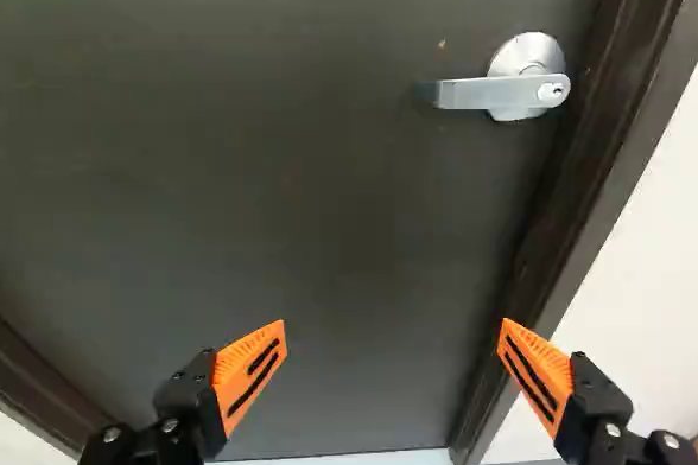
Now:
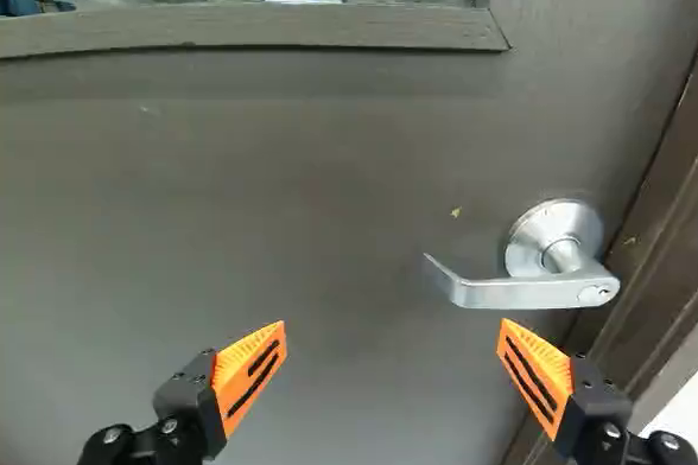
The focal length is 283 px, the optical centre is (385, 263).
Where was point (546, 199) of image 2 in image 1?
[517, 32]
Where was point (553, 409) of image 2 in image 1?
on the gripper
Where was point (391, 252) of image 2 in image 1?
[389, 86]
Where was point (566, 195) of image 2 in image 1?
[533, 27]
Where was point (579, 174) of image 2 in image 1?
[543, 7]
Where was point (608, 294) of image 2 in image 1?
[562, 94]
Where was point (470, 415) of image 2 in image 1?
[459, 277]
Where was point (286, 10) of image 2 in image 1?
out of view
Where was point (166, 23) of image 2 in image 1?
out of view
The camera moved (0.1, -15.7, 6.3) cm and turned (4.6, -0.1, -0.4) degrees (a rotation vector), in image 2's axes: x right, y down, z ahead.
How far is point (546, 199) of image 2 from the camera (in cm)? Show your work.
Match in image 1: (517, 32)
Lens distortion: small
Corrected for the turn = (517, 32) rotated by (-4.6, 0.1, 0.4) degrees = (511, 68)
Disparity in y = 68 - 199 = -131 px
Pixels from centre = 68 - 263 = -195 px
Depth = (focal length * move down - pixels from centre * move ahead) / disparity = (283 * (-15.7) - (-195) * 6.3) / (-131) = (-4443.1 - (-1228.5)) / (-131) = -3214.6 / (-131) = 24.5 cm
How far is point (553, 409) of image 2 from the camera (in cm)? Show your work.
Match in image 1: it moves with the camera, so can't triangulate
Depth ~ 12.3 cm
